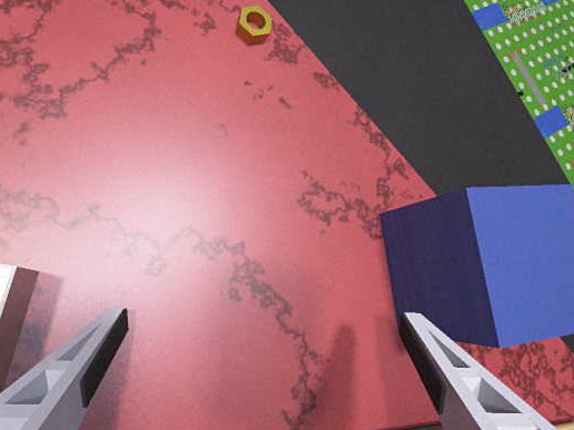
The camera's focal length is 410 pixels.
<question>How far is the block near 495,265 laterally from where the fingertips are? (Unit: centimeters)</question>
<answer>6.9 right</answer>
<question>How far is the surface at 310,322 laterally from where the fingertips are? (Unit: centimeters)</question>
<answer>1.7 right</answer>
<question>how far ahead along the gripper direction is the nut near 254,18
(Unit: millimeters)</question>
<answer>75</answer>
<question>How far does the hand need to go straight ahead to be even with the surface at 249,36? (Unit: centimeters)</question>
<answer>6.7</answer>
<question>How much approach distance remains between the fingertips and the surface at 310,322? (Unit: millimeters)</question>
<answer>23</answer>
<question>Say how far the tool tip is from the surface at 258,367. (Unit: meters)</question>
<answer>0.027</answer>
